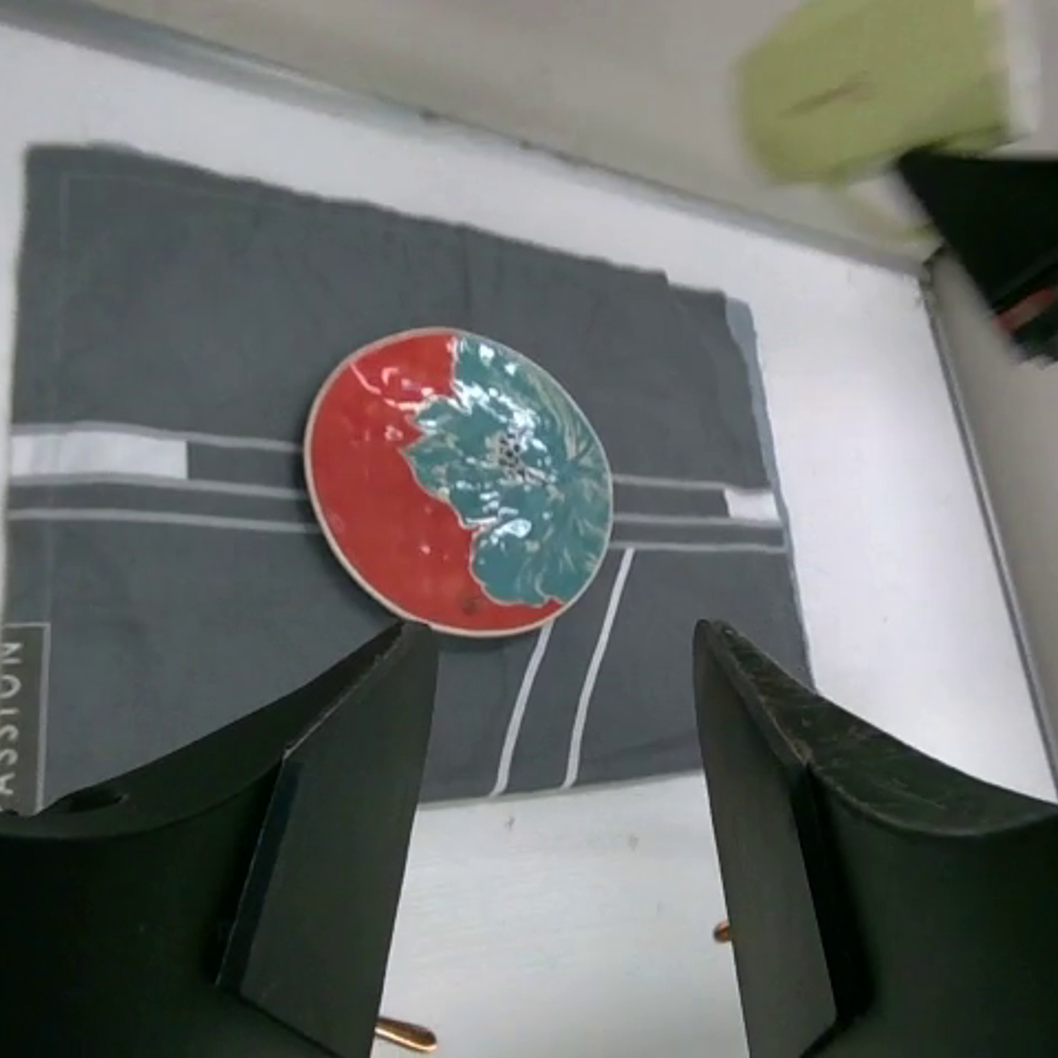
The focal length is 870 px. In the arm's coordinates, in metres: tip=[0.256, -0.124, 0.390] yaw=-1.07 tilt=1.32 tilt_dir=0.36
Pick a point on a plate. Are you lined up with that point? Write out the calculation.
Plate: pixel (457, 463)
Where the gripper would land, going straight down: (238, 814)
Error right in the picture ≈ 0.106 m
Error up in the picture ≈ 0.231 m
Picture right, in the arm's axes = (cos(yaw), sin(yaw)) = (cos(-1.07), sin(-1.07)) = (0.480, -0.877)
Picture up, in the arm's axes = (-sin(yaw), cos(yaw)) = (0.877, 0.480)
Move = error right · picture right + error up · picture up = 0.106 · (0.480, -0.877) + 0.231 · (0.877, 0.480) = (0.253, 0.018) m
Target = tip + move = (0.256, -0.124) + (0.253, 0.018) = (0.509, -0.106) m
Distance to move = √(0.253² + 0.018²) = 0.254 m
Lined up (within 0.02 m)? 0.254 ≥ 0.02, so no
